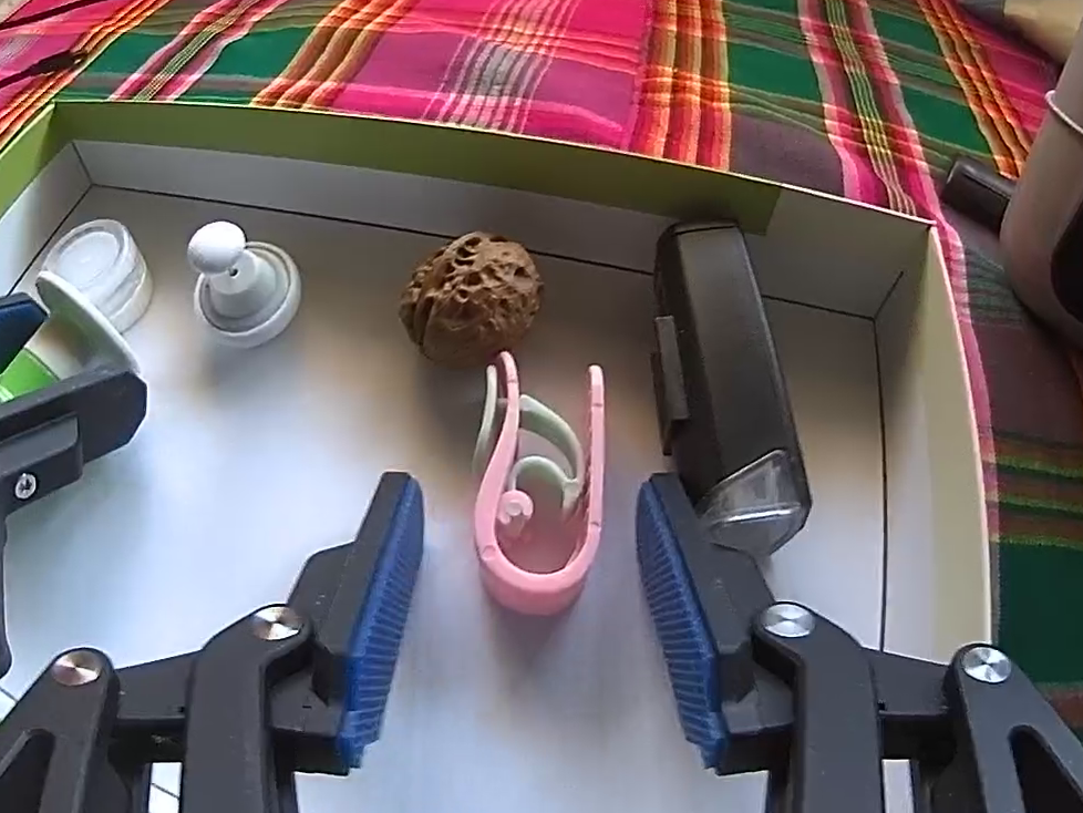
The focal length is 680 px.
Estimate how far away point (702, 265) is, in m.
0.13
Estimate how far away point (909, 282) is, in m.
0.14
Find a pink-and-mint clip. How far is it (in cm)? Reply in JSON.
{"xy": [537, 545], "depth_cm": 11.1}
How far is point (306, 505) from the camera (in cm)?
12.7
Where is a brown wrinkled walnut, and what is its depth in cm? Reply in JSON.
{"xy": [470, 300], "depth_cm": 13.0}
